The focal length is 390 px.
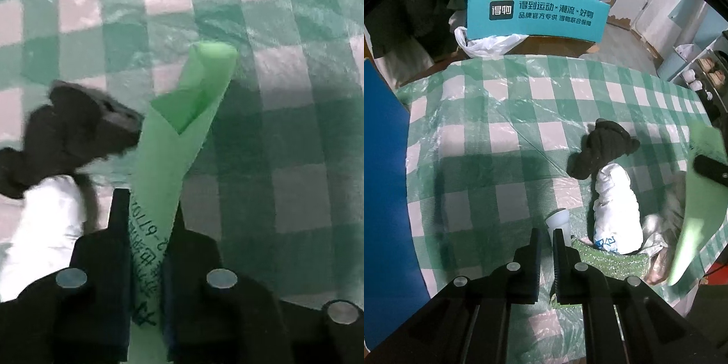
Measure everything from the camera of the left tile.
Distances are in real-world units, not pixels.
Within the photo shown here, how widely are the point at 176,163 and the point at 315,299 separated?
14.3 cm

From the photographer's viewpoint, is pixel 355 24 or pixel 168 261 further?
pixel 355 24

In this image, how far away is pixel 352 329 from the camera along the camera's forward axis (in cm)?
7.2

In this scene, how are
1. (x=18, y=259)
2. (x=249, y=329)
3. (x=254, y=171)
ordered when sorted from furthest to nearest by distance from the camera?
(x=254, y=171) → (x=18, y=259) → (x=249, y=329)

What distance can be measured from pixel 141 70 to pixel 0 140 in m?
0.103

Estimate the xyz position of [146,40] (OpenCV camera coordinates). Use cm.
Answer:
(-2.1, -8.6, 22.7)

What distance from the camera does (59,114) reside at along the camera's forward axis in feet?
0.639

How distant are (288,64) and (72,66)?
0.133 meters

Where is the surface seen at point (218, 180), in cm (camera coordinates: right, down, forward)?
(2.0, 0.0, 21.6)

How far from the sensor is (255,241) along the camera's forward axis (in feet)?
0.685

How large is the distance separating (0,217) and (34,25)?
0.429ft

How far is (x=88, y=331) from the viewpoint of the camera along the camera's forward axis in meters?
0.074

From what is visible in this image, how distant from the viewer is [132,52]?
22.9 centimetres

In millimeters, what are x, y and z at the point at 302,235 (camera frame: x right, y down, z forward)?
(64, 30, 204)

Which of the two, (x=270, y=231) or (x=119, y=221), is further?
(x=270, y=231)

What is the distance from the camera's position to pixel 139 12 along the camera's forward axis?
0.228 m

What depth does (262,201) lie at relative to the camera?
21.1 centimetres

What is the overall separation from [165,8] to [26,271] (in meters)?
0.173

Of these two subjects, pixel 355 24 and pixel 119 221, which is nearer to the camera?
pixel 119 221

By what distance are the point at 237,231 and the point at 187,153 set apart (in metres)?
0.122

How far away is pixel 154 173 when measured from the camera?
3.78 inches

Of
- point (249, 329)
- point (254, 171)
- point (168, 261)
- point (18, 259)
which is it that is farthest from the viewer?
point (254, 171)

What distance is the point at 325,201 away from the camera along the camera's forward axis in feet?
0.669
